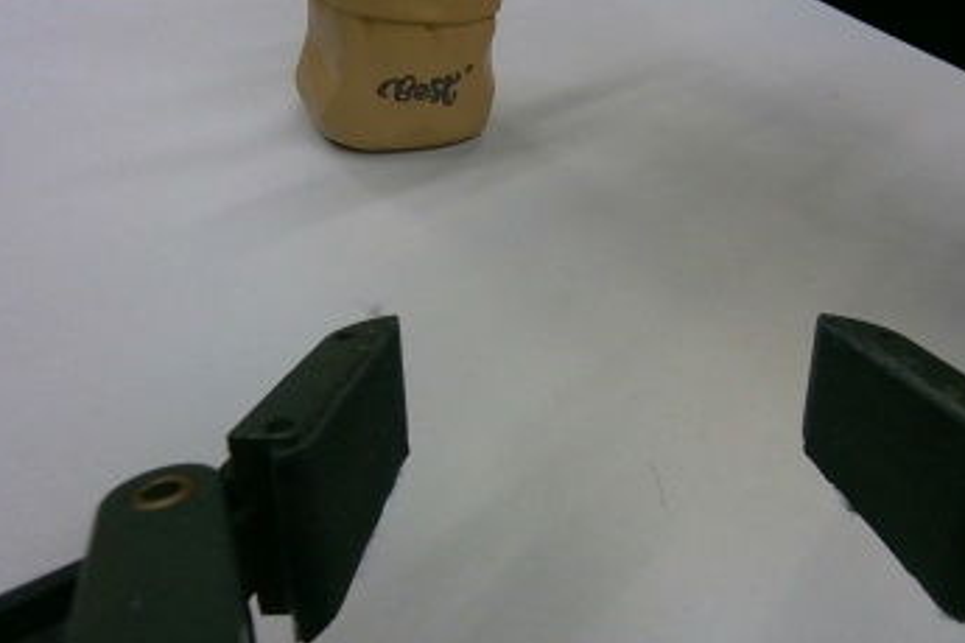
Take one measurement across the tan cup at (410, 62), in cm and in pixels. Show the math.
Actual size ≈ 7.6 cm
Edges: (300, 62), (490, 62)
Apparent size = 490 - 300 = 190 px
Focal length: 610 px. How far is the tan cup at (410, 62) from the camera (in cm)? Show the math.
Depth = focal length × actual size / apparent size = 610 × 7.6 / 190 = 24.4 cm
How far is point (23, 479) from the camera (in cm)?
14.6
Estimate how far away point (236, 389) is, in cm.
17.3
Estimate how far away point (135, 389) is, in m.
0.167
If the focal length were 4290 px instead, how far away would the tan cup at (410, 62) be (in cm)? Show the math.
Depth = focal length × actual size / apparent size = 4290 × 7.6 / 190 = 171.6 cm
